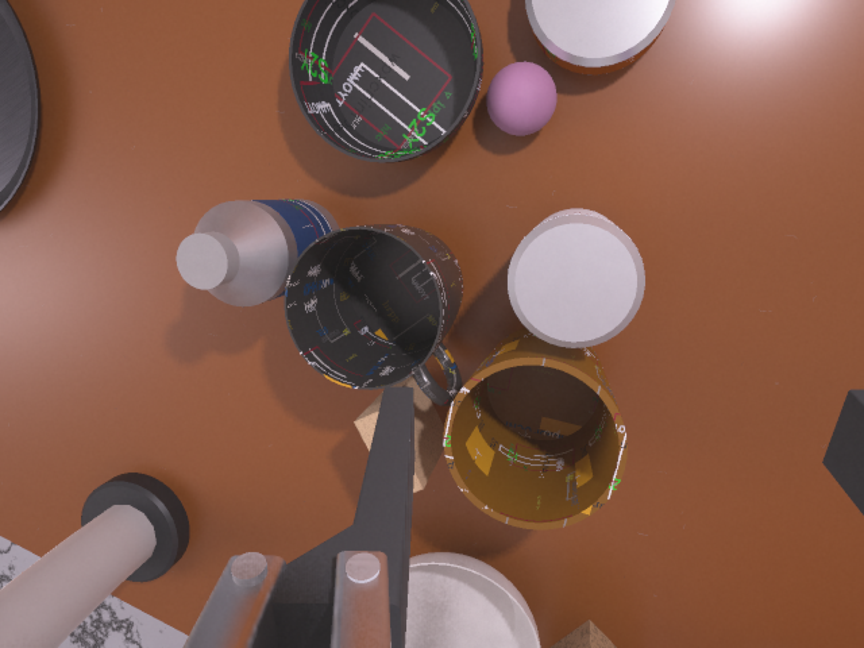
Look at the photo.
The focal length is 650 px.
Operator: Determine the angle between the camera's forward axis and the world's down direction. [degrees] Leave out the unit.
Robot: 17
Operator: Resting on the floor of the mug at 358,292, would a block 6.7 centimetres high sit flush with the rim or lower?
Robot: Yes
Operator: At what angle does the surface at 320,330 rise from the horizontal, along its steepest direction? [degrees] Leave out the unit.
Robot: 88
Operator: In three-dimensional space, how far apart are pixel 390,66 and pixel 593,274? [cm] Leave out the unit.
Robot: 21.5
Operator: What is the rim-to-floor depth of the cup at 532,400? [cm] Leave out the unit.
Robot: 10.7
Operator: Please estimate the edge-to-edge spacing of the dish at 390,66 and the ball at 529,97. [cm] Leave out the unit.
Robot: 0.5
